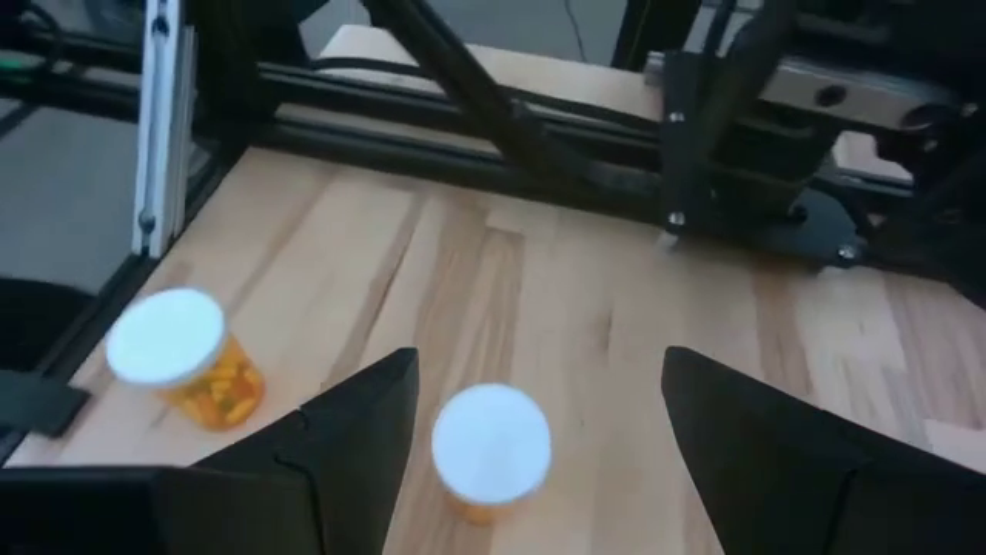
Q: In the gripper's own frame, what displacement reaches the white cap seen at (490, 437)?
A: left by 0.5 in / down by 2.6 in / forward by 2.3 in
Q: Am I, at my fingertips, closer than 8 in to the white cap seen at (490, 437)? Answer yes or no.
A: yes
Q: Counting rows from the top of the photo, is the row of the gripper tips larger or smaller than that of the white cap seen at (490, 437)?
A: smaller
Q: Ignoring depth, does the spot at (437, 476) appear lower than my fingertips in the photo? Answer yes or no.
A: yes
